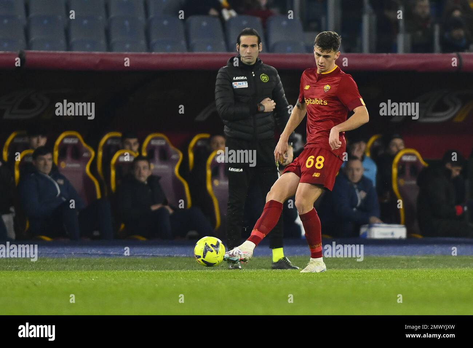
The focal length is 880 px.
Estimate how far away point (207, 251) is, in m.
6.680
